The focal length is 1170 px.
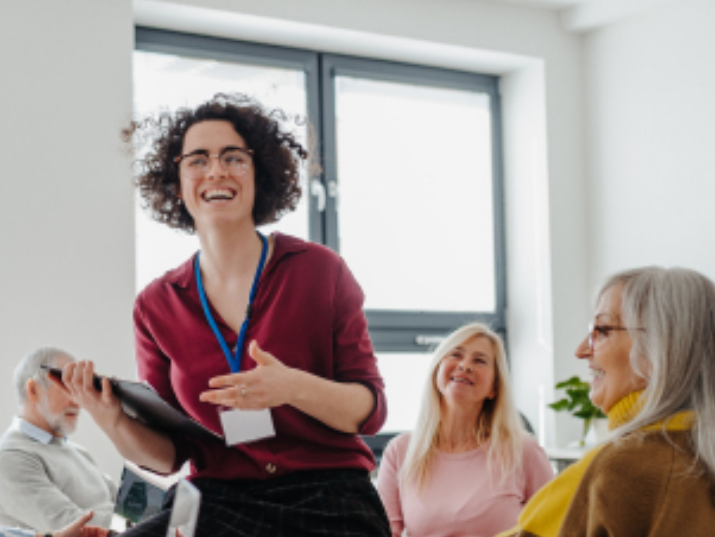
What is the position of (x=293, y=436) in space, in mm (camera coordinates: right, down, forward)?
(-120, 314, 2176)

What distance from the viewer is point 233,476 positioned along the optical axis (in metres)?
2.16

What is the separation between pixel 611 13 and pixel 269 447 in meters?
4.58

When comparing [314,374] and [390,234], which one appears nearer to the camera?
[314,374]

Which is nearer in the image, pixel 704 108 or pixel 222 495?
pixel 222 495

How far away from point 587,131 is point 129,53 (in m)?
2.67

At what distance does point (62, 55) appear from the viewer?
4759 millimetres

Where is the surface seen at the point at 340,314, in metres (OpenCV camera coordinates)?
(-0.03, 0.09, 2.32)

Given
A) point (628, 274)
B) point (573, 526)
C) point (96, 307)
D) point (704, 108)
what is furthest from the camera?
point (704, 108)

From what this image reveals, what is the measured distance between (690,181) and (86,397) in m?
4.32

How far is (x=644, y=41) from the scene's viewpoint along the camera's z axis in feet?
20.2

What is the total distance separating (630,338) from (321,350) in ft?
1.89

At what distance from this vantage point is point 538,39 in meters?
6.32

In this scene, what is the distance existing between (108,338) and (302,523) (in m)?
2.82

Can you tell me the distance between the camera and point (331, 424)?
215 centimetres

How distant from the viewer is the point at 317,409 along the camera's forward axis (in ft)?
6.95

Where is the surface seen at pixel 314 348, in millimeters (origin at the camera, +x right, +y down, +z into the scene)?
(-84, 156, 2285)

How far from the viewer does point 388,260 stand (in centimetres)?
612

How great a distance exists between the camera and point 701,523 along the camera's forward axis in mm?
1836

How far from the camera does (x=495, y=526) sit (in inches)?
124

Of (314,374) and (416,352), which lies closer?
(314,374)

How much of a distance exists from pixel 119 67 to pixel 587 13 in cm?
263

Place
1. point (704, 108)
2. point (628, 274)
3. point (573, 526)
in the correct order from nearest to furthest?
1. point (573, 526)
2. point (628, 274)
3. point (704, 108)
